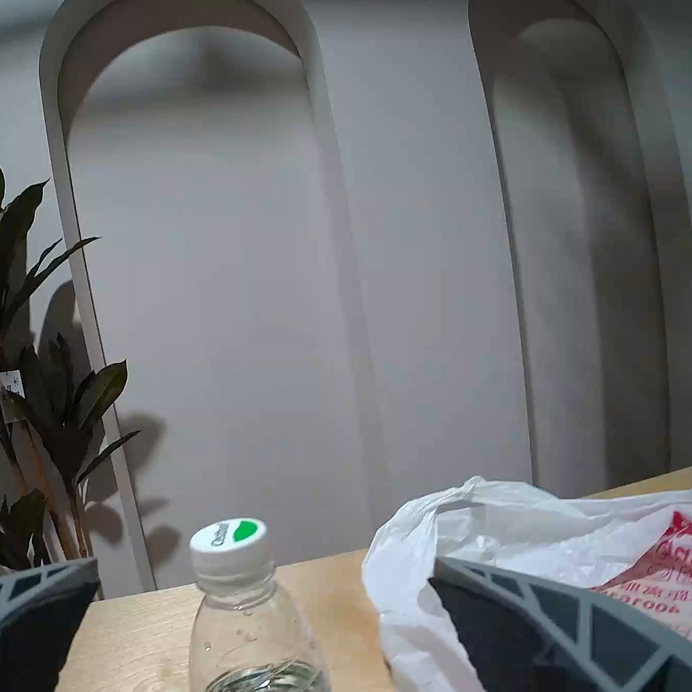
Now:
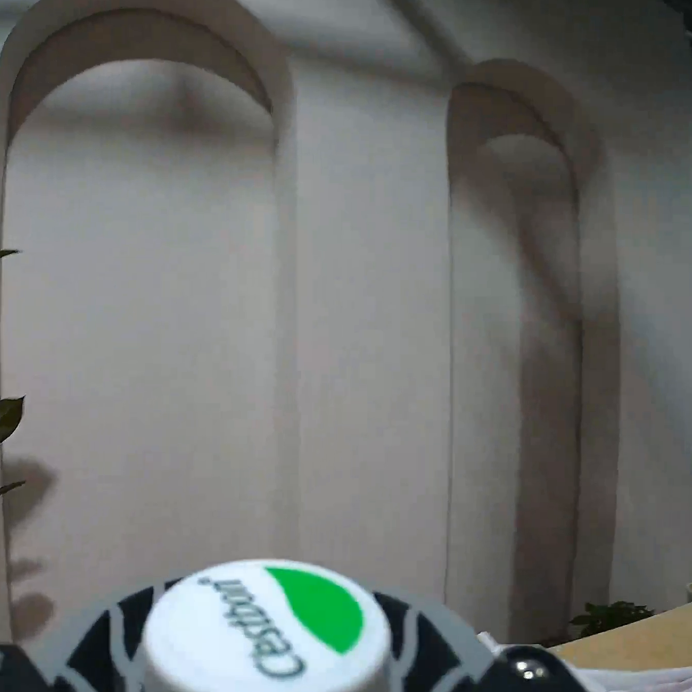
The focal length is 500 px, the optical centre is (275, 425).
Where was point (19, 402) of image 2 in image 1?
[123, 366]
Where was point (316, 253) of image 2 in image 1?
[362, 181]
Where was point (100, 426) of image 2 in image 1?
[194, 376]
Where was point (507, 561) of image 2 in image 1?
[598, 452]
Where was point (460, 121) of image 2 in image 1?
[488, 18]
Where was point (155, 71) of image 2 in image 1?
[180, 42]
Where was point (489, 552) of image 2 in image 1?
[579, 445]
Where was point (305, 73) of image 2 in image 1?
[320, 10]
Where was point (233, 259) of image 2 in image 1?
[285, 202]
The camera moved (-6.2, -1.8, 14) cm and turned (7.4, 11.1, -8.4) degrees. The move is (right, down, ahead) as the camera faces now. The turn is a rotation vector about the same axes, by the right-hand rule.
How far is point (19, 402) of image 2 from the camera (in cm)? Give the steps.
Match in image 1: (123, 366)
Lens distortion: small
With the camera's turn undone = (123, 366) rotated by (-7.4, -11.1, 8.4) degrees = (18, 398)
Disparity in y = 398 − 402 = -4 px, too small to triangulate
Depth ≈ 109.4 cm
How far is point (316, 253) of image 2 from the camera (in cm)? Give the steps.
Match in image 1: (362, 181)
Lens distortion: too large to triangulate
Depth ≈ 138.3 cm
